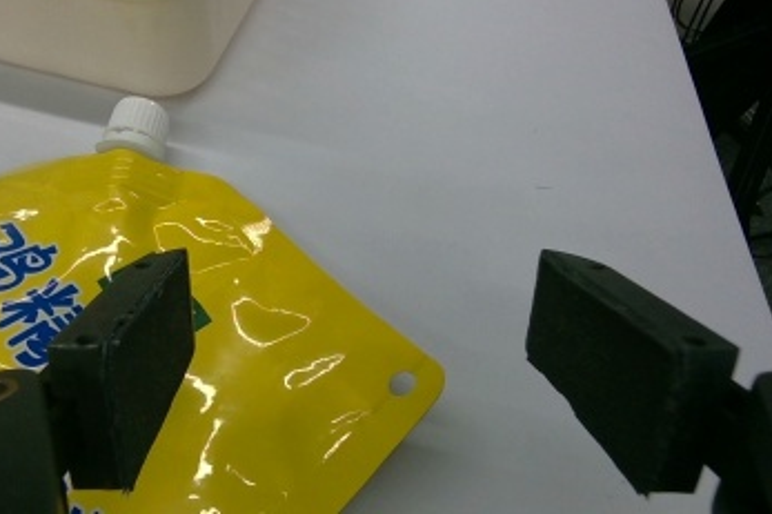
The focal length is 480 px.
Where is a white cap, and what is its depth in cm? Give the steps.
Pixel: (139, 125)
Edges: (109, 122), (168, 131)
Span in pixels = √((168 − 109)² + (131 − 122)²) = 60 px
True span ≈ 1.9 cm
Distance from the camera = focal length × true span / span in pixels = 480 × 1.9 / 60 = 15.2 cm
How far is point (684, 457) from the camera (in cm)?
6.7
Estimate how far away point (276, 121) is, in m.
0.195
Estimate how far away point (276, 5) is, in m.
0.240
